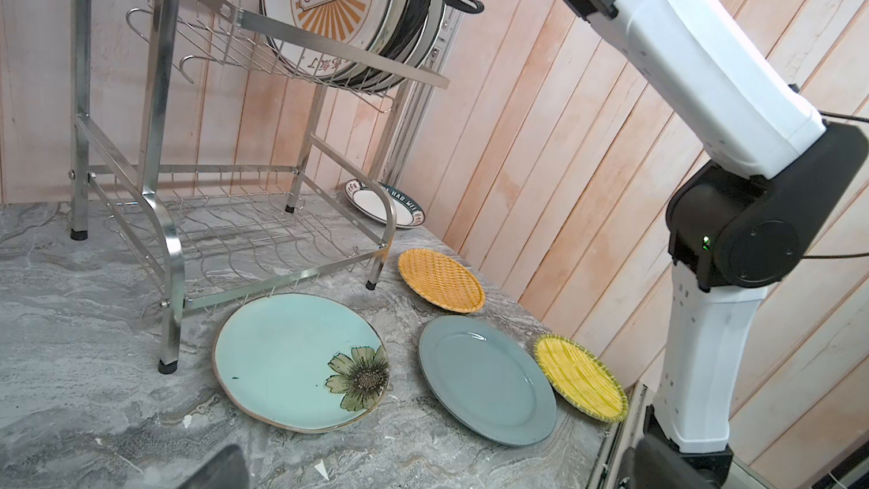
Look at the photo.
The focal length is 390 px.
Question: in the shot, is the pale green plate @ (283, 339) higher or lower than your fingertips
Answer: The pale green plate @ (283, 339) is higher in the shot.

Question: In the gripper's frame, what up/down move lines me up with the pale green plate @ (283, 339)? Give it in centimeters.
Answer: You'd move 22 centimeters down.

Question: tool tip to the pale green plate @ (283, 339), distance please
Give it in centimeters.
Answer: Something like 42 centimeters.

